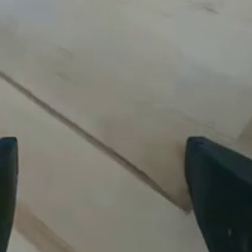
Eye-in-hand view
- the spot at pixel (113,152) z-depth: 126 mm.
- the spot at pixel (162,238) z-depth: 123 mm.
- the spot at pixel (103,142) z-depth: 127 mm.
